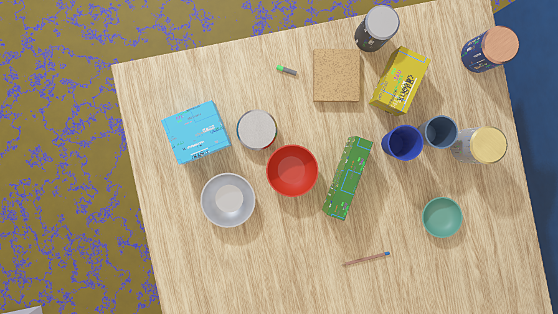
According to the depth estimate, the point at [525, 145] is 1358 millimeters from the camera.
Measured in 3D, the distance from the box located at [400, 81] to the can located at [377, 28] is 119 millimeters.
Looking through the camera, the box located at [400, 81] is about 969 millimeters away.
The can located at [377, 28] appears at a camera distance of 921 millimeters.
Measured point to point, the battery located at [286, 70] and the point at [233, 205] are 307 millimeters apart.
